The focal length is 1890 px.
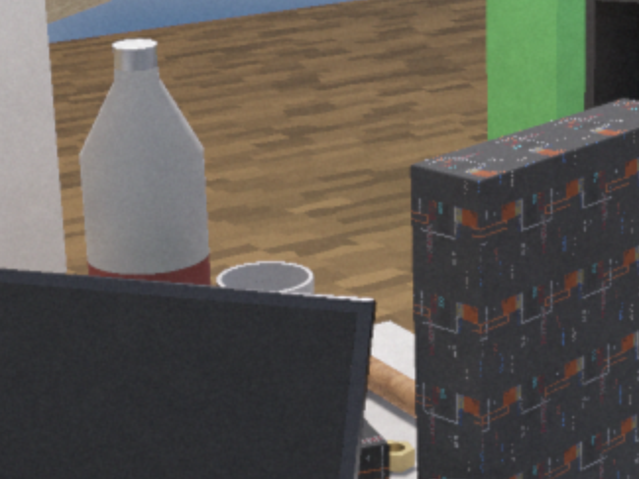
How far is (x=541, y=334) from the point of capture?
1137 mm

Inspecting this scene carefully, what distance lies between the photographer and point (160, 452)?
1.159 m

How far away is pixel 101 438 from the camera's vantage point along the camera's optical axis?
1.172 metres

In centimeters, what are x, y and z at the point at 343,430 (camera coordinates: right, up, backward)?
(1.4, -11.4, -112.5)

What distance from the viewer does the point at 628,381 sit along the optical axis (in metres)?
1.213

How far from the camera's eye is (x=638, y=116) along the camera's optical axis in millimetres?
1192

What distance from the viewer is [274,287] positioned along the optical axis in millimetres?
1540

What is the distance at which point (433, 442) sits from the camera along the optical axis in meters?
1.149

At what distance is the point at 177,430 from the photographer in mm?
1157

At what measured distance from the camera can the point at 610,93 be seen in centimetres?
283.8
